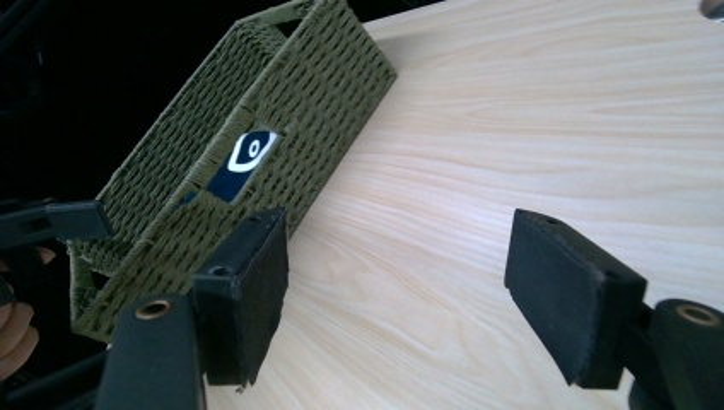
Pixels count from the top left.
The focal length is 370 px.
Prompt: From the camera, how far is the basket at x=282, y=94, in cm?
Response: 35.4cm

Prompt: The point at x=555, y=163 — depth, in cm?
Response: 25.3cm

Prompt: How do the point at x=291, y=286 and the point at x=584, y=110 compare, which is closer to the camera?
Response: the point at x=584, y=110

Prompt: Check whether the distance from the camera to the point at x=398, y=385 is below 50cm. (Y/N)
Response: Y

Prompt: Which lies at a shorter distance from the camera: the point at x=453, y=257 or the point at x=362, y=173?
Response: the point at x=453, y=257

Prompt: How far into the scene is the point at x=412, y=41, counting from the camera, in cm?
Response: 45.5cm

